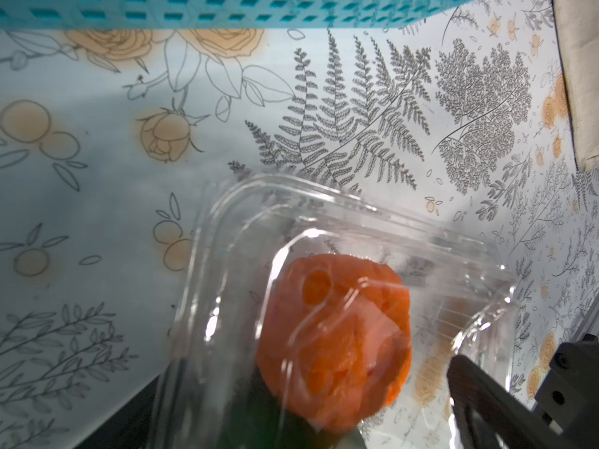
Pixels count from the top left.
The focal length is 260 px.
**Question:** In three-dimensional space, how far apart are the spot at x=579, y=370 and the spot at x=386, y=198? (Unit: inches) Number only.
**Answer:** 5.3

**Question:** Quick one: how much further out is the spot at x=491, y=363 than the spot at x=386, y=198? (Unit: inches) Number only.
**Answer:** 2.5

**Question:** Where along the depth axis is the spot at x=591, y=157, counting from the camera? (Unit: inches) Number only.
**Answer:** 11.1

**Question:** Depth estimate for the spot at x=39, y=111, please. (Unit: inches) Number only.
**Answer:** 3.5

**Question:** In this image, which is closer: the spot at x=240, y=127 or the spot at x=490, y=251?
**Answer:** spot at x=240, y=127

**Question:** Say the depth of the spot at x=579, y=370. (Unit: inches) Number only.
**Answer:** 5.2

